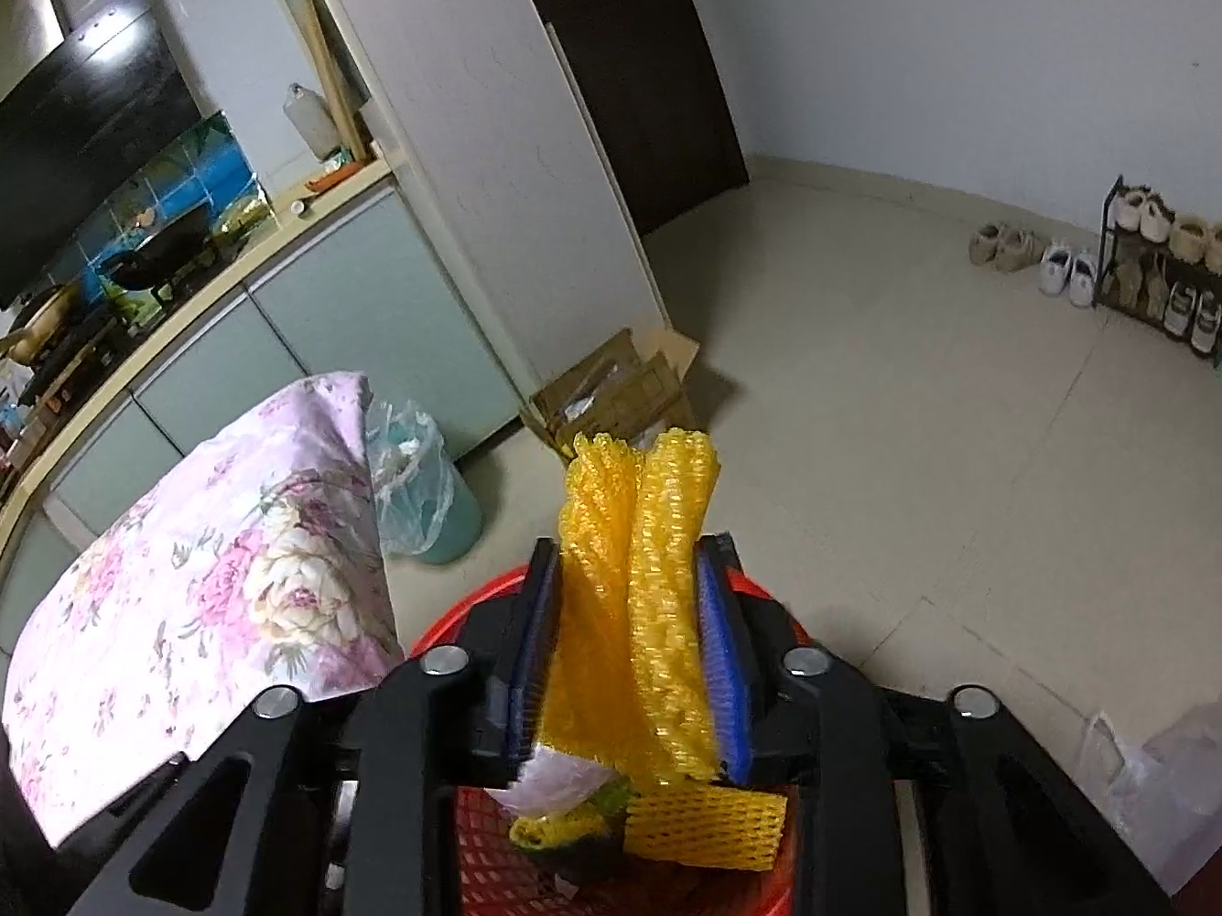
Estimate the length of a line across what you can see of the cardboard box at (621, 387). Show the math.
True span ~ 34.0 cm
Endpoints: (522, 412), (686, 372)
Span in pixels = sqrt((686 - 522)**2 + (412 - 372)**2) = 169 px
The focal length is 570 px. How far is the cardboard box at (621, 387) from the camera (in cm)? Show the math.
Distance = focal length * true span / span in pixels = 570 * 34.0 / 169 = 114.7 cm
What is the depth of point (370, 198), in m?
0.997
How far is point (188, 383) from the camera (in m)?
0.921
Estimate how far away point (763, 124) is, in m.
1.972
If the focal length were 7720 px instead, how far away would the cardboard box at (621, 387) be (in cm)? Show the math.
Distance = focal length * true span / span in pixels = 7720 * 34.0 / 169 = 1553.1 cm
